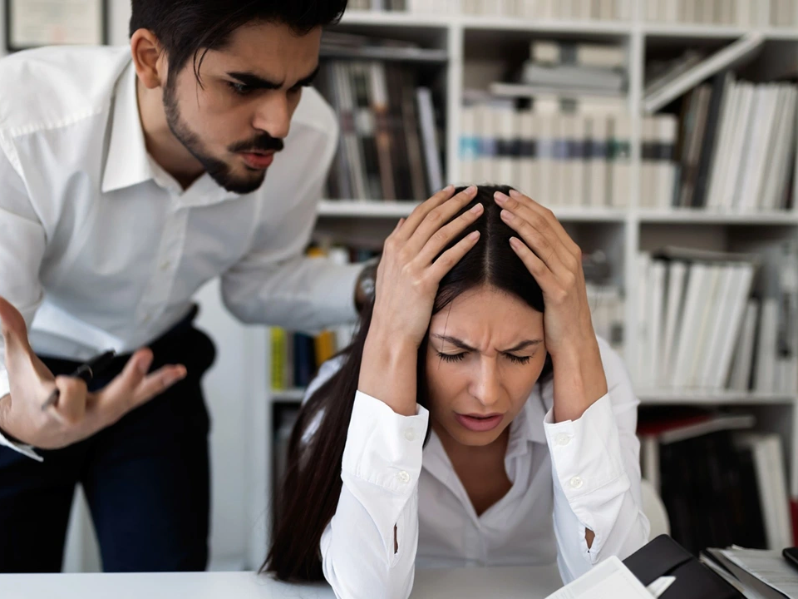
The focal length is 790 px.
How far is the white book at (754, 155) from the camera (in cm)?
216.2
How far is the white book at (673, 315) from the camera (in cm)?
217.0
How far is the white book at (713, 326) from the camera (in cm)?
217.6
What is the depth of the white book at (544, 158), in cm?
214.3
